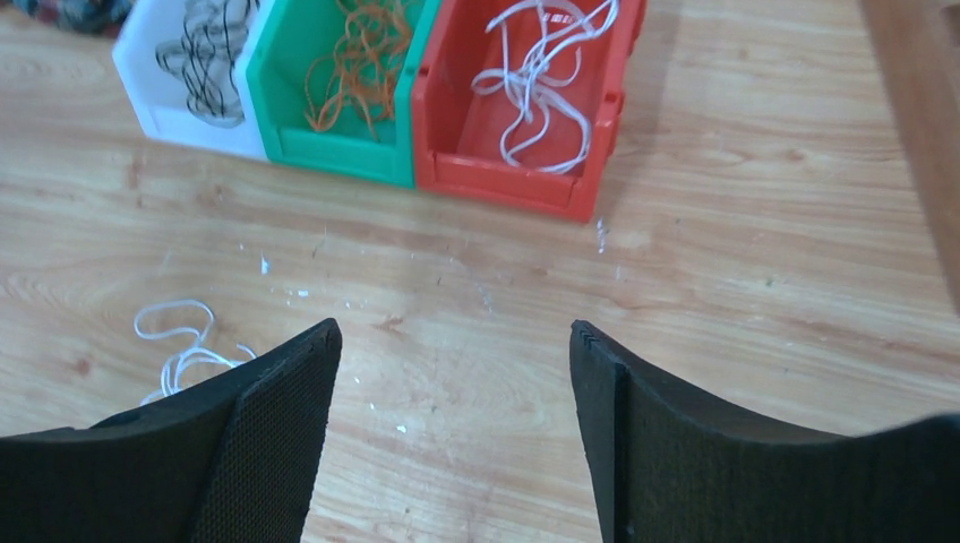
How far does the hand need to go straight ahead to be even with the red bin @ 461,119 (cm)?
23.0 centimetres

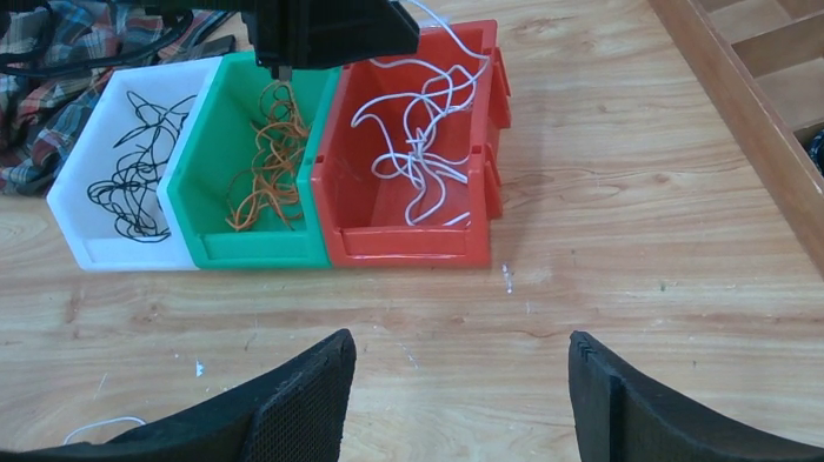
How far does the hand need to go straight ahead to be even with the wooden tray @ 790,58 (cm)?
29.0 centimetres

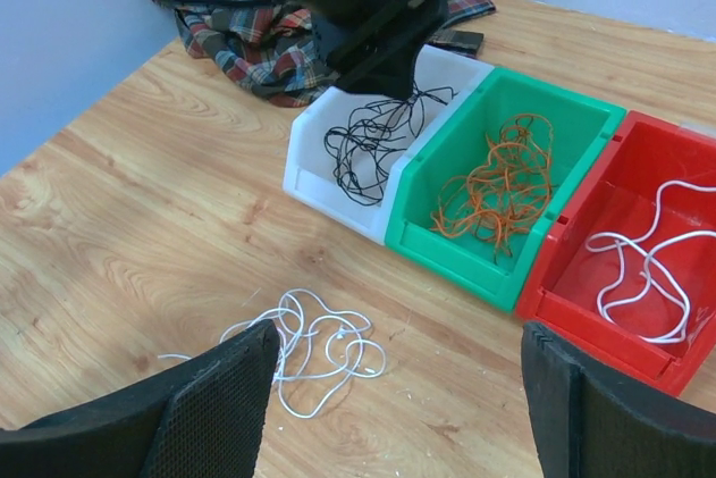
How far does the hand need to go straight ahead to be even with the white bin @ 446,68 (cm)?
34.9 centimetres

